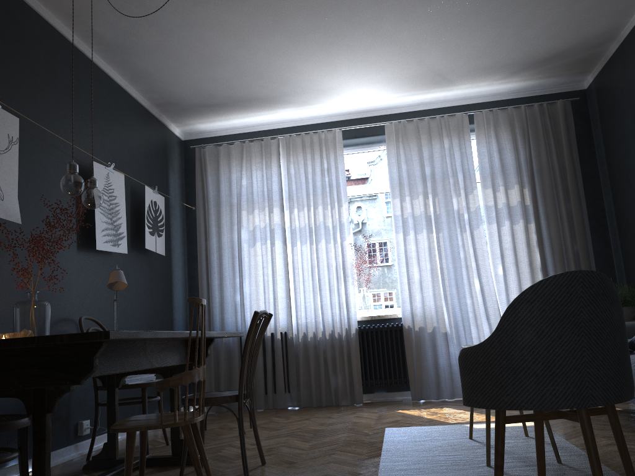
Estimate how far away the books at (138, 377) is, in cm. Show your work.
Edges: (125, 378), (155, 376)
Actual size ≈ 20.1 cm
Size in pixels = √((155 − 125)² + (378 − 376)²) = 30 px
Focal length ≈ 550 px
Distance = focal length × actual size ÷ size in pixels = 550 × 20.1 ÷ 30 = 368.5 cm
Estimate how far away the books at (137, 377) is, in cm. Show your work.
Edges: (123, 378), (155, 378)
Actual size ≈ 21.4 cm
Size in pixels = 155 − 123 = 32 px
Distance = focal length × actual size ÷ size in pixels = 550 × 21.4 ÷ 32 = 367.8 cm
